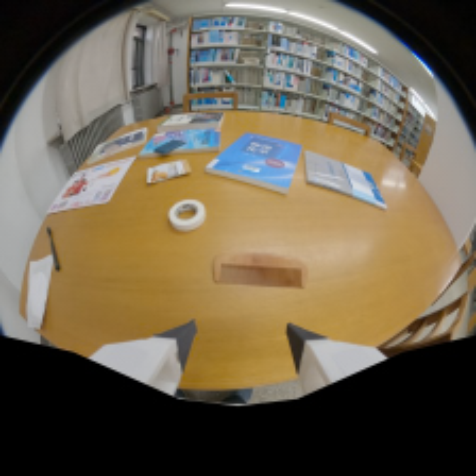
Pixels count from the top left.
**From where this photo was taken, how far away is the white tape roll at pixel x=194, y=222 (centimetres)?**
30.9

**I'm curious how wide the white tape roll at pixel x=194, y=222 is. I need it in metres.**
0.066

